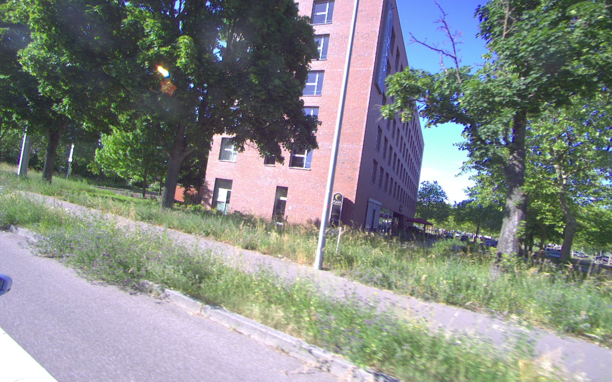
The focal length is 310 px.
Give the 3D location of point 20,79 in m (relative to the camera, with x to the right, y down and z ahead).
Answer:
(-13.91, -5.60, 15.24)

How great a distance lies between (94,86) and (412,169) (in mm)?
55661

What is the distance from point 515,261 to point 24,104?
21131 mm

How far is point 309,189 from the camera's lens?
25.8 m

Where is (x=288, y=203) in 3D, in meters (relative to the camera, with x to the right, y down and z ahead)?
(-1.61, 0.33, 26.46)

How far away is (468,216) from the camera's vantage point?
241 feet

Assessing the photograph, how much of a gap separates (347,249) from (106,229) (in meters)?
5.41

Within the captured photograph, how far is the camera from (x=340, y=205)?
2414cm

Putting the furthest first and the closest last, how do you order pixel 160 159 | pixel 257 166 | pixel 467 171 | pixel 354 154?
pixel 160 159 → pixel 257 166 → pixel 354 154 → pixel 467 171

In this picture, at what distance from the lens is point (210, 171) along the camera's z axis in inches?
1180

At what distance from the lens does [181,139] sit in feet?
42.4

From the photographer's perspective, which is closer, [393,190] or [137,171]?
[137,171]

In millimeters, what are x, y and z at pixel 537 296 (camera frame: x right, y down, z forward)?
(4248, 1726, 5812)

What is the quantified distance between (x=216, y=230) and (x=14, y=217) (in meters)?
4.73

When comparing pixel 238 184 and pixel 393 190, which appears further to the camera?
pixel 393 190

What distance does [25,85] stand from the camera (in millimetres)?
15046

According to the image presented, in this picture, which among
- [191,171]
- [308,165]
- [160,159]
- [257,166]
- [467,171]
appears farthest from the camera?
[191,171]

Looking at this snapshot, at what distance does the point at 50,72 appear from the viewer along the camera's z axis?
434 inches

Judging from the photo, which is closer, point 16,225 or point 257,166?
point 16,225

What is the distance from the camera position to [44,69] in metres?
9.85

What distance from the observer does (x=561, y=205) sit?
57.0 feet

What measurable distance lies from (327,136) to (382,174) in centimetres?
1033

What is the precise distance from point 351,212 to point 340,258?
16.9 m
